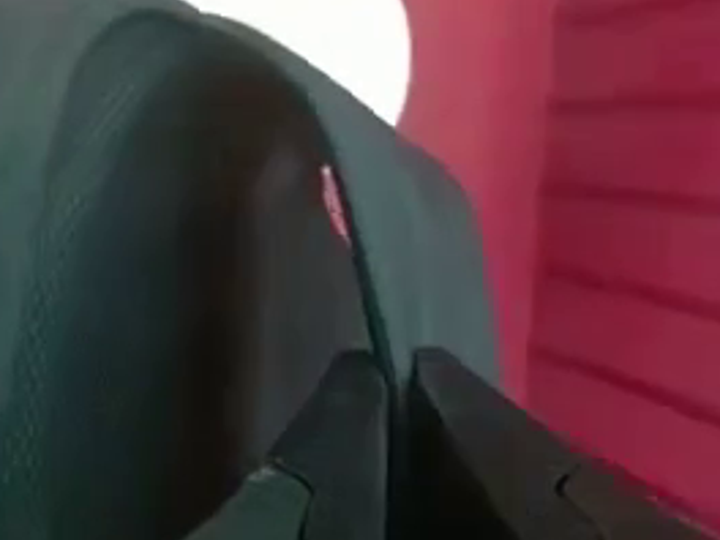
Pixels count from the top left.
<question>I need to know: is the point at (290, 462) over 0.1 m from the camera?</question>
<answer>No.</answer>
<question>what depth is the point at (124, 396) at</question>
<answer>0.114 m.</answer>
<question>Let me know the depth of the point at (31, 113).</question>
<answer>0.101 m.</answer>
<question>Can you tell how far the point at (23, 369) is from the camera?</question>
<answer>0.097 m.</answer>
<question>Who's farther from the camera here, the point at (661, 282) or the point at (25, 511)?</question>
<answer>The point at (661, 282).</answer>
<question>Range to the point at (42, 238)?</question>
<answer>0.099 m.</answer>
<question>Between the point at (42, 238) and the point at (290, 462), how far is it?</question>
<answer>0.044 m.</answer>
